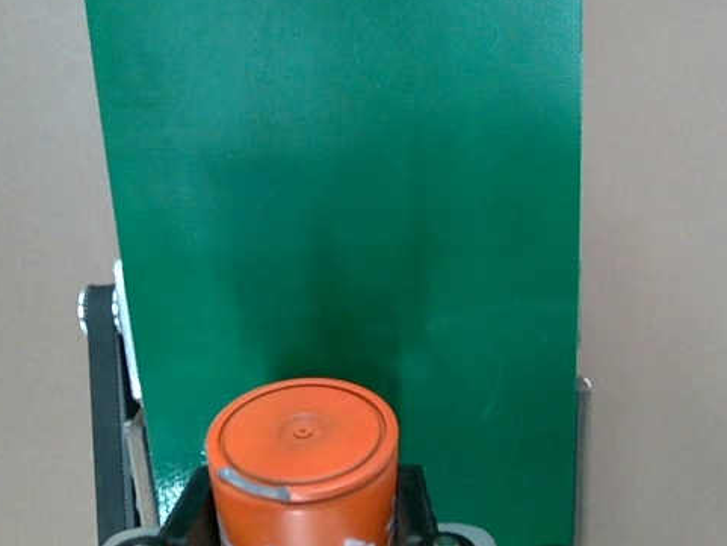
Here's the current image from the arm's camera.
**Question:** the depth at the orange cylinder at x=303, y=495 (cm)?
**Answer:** Maybe 12 centimetres.

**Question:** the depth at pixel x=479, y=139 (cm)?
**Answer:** Maybe 18 centimetres.

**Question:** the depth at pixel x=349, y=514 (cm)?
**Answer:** Maybe 13 centimetres.

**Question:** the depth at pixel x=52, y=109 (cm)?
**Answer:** Maybe 24 centimetres.

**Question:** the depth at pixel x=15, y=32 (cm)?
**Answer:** Maybe 23 centimetres.

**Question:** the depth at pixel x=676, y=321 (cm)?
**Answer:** Maybe 28 centimetres.

